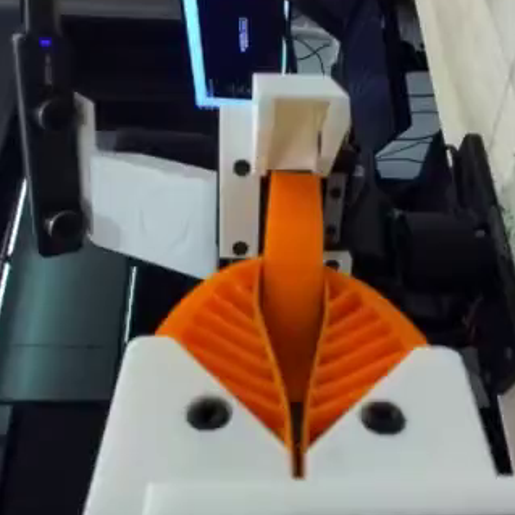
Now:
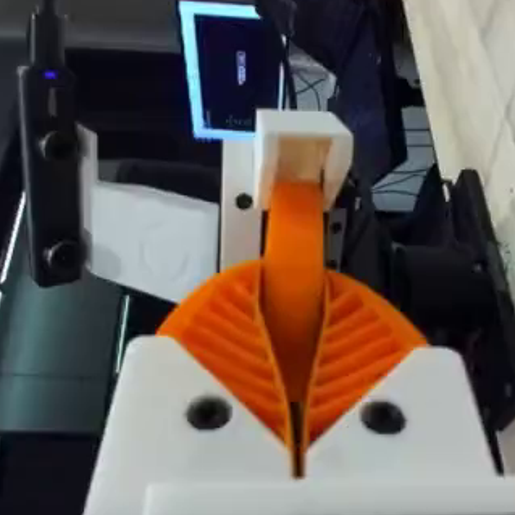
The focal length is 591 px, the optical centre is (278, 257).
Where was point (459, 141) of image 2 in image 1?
[462, 105]
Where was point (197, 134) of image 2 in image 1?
[200, 103]
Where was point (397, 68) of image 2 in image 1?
[402, 32]
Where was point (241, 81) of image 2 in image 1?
[243, 48]
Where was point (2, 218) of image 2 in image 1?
[7, 191]
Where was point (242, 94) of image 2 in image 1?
[246, 62]
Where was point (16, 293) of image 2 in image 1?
[24, 264]
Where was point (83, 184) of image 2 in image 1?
[82, 154]
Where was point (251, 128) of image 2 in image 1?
[250, 94]
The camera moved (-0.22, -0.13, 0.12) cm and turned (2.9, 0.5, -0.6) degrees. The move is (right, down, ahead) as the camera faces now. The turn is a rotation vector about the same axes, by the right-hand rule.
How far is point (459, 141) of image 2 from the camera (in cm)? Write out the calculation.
Same point in image 1: (462, 105)
Lens distortion: small
Corrected for the turn = (462, 105) rotated by (-2.9, -0.5, 0.6) degrees = (456, 139)
Disparity in x = 456 - 459 = -3 px, too small to triangulate
Depth by eye ≈ 52.9 cm
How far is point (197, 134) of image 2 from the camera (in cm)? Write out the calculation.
Same point in image 1: (200, 103)
Lens distortion: small
Corrected for the turn = (200, 103) rotated by (-2.9, -0.5, 0.6) degrees = (197, 134)
Disparity in x = 197 - 197 = 0 px, too small to triangulate
Depth by eye ≈ 216.1 cm
